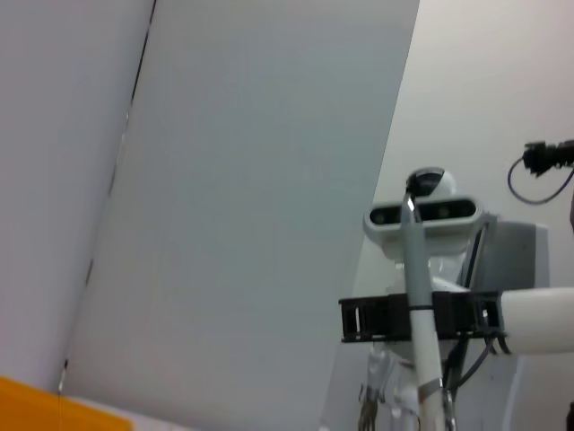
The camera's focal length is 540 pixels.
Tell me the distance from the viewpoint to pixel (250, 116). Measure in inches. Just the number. 32.9
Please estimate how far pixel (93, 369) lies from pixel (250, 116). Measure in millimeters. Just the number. 453
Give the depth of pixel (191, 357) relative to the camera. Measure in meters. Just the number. 0.825
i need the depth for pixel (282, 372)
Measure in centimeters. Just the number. 81.2
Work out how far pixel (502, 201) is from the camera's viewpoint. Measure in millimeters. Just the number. 2555
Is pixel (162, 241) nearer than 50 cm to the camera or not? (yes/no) no
